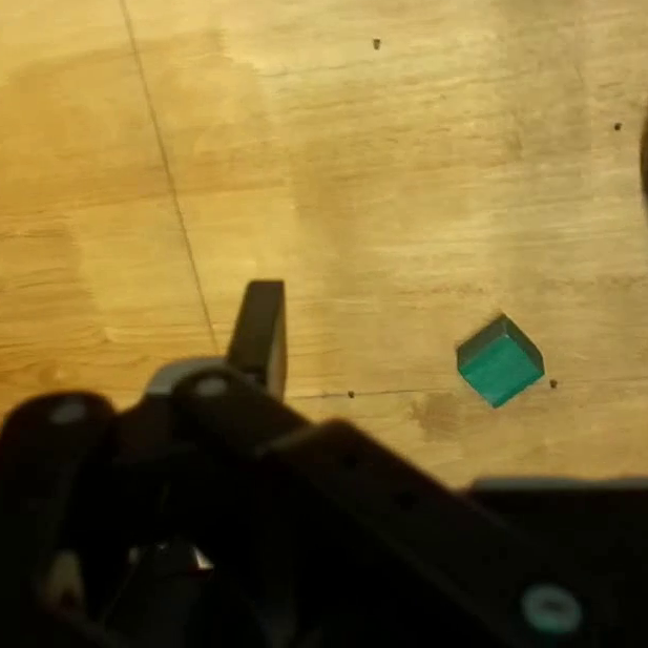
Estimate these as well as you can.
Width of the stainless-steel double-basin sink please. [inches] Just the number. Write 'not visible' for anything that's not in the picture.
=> not visible
